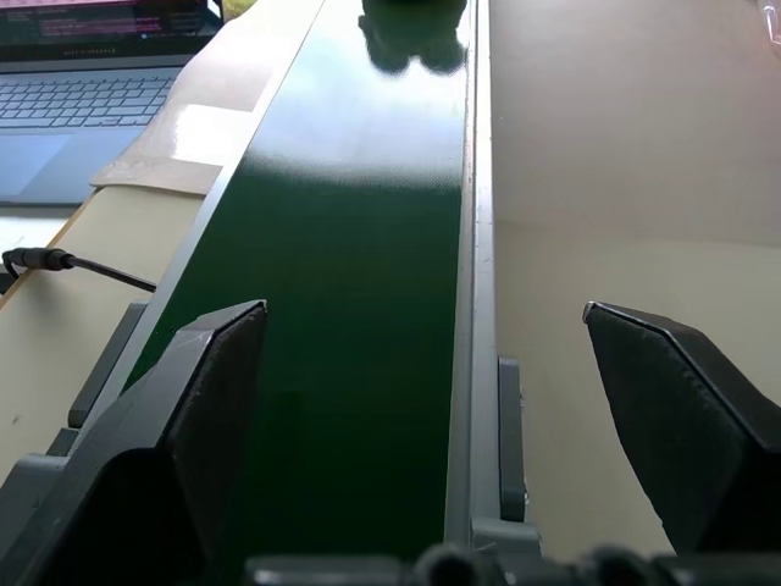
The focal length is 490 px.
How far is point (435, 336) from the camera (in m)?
0.124
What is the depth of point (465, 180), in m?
0.157
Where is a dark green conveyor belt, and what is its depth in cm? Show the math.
Pixel: (334, 220)
Opposite edges: (181, 278), (456, 292)
Span in pixels = √((456 − 181)² + (292 − 278)²) = 275 px
True span ≈ 8.1 cm
Distance = focal length × true span ÷ span in pixels = 490 × 8.1 ÷ 275 = 14.4 cm
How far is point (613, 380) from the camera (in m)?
0.095
